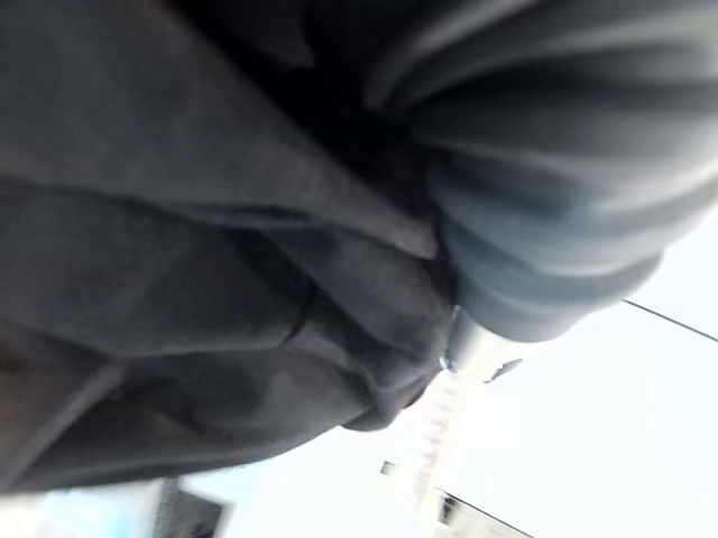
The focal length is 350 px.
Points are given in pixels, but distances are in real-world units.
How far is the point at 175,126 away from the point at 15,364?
0.235 feet

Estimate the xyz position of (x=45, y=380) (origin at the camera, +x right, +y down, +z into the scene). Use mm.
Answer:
(-78, 22, 85)

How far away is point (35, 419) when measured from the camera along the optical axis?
0.285 feet

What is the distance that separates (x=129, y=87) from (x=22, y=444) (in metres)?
0.09

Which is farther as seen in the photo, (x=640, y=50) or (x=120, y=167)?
(x=120, y=167)

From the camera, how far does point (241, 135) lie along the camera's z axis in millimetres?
65

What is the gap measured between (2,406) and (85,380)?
0.02 meters

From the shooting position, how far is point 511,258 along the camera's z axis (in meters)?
0.08

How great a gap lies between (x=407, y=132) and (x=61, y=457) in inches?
5.14

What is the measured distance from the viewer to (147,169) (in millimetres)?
65

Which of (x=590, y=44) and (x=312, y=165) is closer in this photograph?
(x=590, y=44)

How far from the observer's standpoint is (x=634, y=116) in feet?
0.17

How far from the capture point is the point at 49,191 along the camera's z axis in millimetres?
72

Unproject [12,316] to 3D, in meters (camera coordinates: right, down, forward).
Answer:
(-0.077, 0.006, 0.076)

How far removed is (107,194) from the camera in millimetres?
72

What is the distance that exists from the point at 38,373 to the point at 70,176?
50 millimetres

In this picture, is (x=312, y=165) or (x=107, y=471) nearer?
(x=312, y=165)

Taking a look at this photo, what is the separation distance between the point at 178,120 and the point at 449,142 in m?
0.05

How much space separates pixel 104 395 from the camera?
0.327 feet

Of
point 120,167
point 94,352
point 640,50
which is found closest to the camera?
point 640,50

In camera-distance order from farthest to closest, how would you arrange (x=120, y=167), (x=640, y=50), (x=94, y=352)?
1. (x=94, y=352)
2. (x=120, y=167)
3. (x=640, y=50)

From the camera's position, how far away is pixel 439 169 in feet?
0.24

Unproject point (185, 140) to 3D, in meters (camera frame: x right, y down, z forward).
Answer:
(-0.032, -0.026, 0.062)
